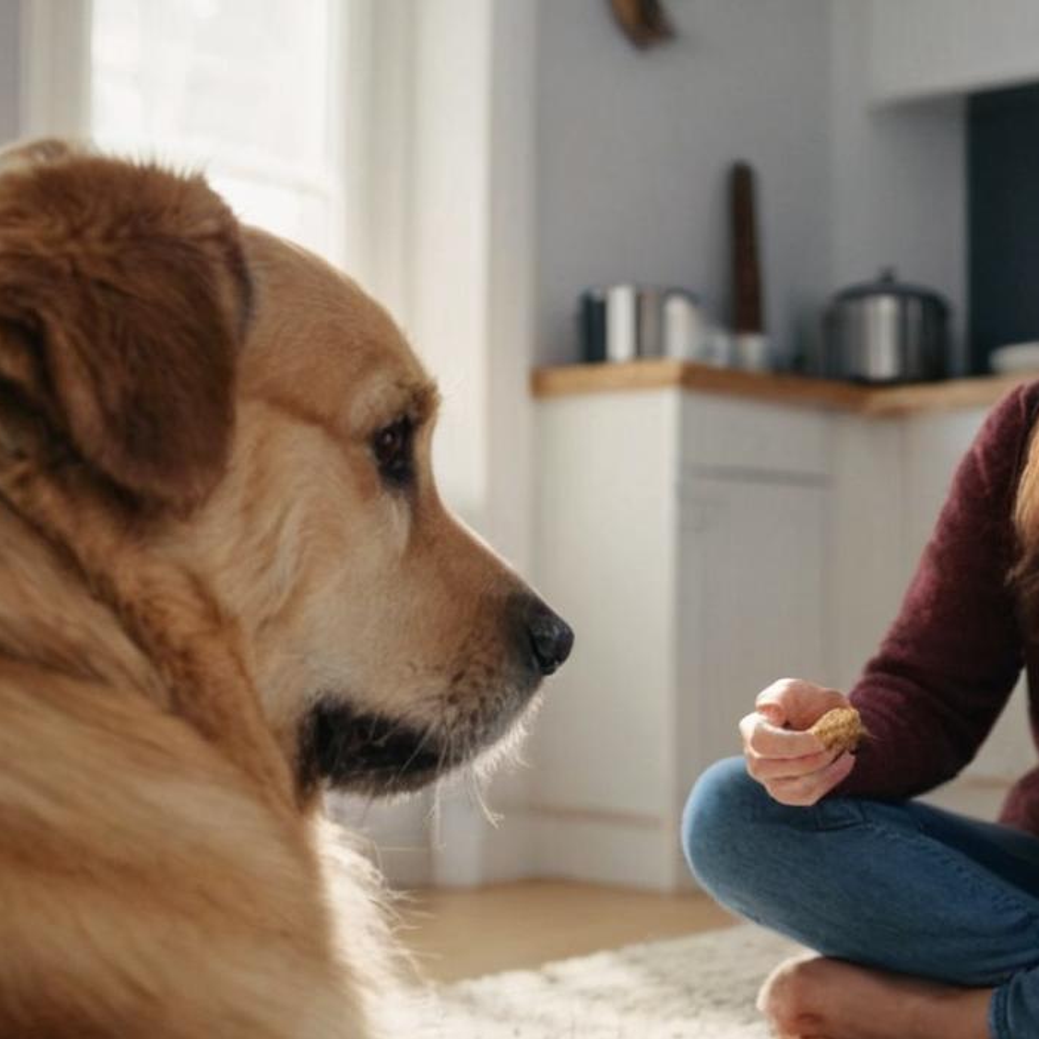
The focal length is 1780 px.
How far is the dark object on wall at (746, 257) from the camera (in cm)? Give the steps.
Endpoints: (743, 160), (747, 334)
Real span ≈ 39.7 cm
Apparent span = √((747 − 743)² + (334 − 160)²) = 174 px
Distance = focal length × real span ÷ apparent span = 1780 × 39.7 ÷ 174 = 406.1 cm
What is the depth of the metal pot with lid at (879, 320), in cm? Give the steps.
Endpoints: (821, 327), (951, 327)
Real span ≈ 29.3 cm
Apparent span = 951 − 821 = 130 px
Distance = focal length × real span ÷ apparent span = 1780 × 29.3 ÷ 130 = 401.2 cm
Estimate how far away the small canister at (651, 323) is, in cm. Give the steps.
Endpoints: (577, 325), (709, 321)
Real span ≈ 26.7 cm
Apparent span = √((709 − 577)² + (325 − 321)²) = 132 px
Distance = focal length × real span ÷ apparent span = 1780 × 26.7 ÷ 132 = 360.0 cm
